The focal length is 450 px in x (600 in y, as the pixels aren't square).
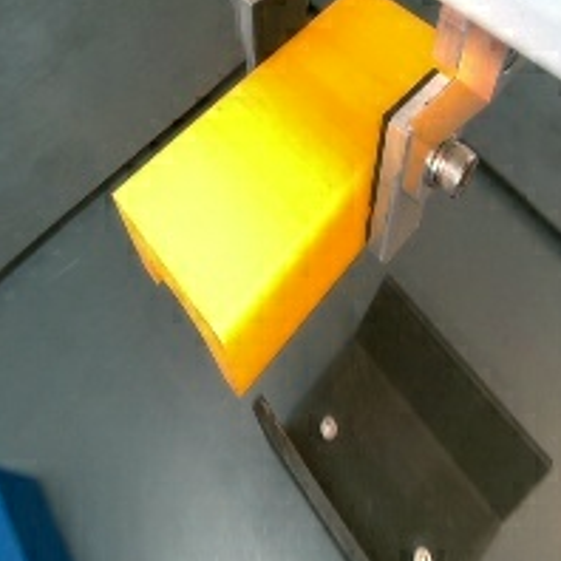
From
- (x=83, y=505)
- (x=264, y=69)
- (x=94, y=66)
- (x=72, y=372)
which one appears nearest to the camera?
(x=264, y=69)

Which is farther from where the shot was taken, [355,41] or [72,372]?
[72,372]

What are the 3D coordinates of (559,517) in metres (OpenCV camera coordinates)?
(0.164, 0.104, 0.254)

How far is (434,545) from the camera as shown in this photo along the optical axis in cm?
25.1

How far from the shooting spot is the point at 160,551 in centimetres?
27.2

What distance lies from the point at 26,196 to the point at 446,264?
315 millimetres

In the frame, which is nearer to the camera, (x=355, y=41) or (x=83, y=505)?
(x=355, y=41)

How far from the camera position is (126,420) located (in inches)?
11.83

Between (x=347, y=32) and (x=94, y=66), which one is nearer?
(x=347, y=32)

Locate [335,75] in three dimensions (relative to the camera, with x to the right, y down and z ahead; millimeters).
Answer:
(18, -50, 141)

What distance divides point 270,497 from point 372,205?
18.5 centimetres

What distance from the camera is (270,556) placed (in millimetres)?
264

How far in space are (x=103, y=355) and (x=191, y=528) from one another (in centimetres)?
11.0

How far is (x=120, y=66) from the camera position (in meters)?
0.351

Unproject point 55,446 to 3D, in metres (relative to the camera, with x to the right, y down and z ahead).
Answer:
(-0.148, 0.082, 0.300)

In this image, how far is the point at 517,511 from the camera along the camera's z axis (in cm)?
25.8

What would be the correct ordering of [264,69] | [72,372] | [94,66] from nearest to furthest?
[264,69] → [72,372] → [94,66]

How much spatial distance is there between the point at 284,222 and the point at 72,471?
0.243 meters

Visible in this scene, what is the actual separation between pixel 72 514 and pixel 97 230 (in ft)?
0.512

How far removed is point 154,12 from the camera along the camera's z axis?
0.354m

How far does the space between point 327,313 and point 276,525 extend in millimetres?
108

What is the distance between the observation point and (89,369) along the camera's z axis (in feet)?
1.035

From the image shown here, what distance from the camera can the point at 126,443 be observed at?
0.296 meters
